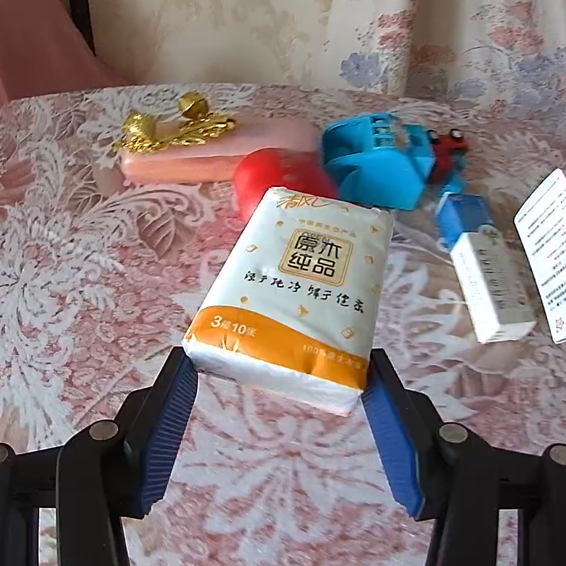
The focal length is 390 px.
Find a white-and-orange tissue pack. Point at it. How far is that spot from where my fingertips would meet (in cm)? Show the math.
Where the fingertips would meet: at (275, 358), depth ≈ 13.1 cm
White-and-orange tissue pack: at (293, 290), depth ≈ 11.2 cm
Forward = object depth - fingertip depth = 11.2 - 13.1 = -1.9 cm
Right of the fingertips ≈ 0.5 cm
Down from the fingertips ≈ -2.5 cm
Straight-line distance = √(forward² + right² + down²) = √((-1.9)² + 0.5² + (-2.5)²) = 3.2 cm
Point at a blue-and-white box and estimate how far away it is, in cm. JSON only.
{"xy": [486, 262], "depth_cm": 22.5}
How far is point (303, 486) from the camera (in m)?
0.164
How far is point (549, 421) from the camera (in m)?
0.182
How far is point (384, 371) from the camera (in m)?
0.097
